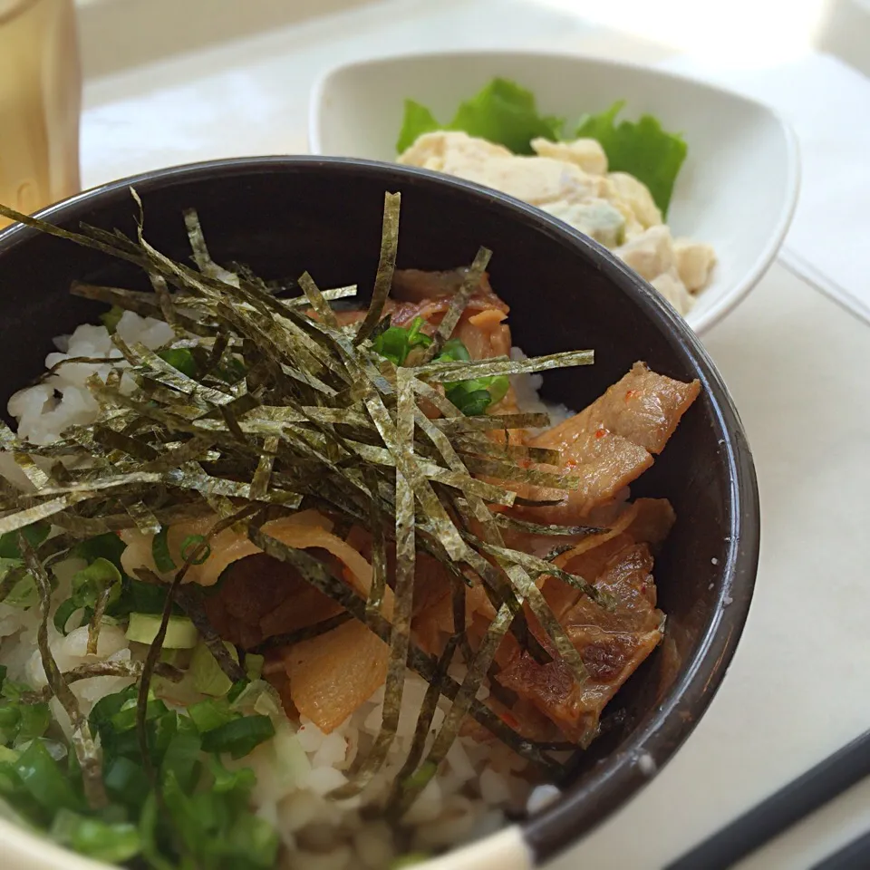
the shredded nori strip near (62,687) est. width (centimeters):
0.3
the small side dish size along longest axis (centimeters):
9.1
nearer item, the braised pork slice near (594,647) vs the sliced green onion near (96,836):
sliced green onion
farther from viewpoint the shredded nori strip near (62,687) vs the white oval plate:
white oval plate
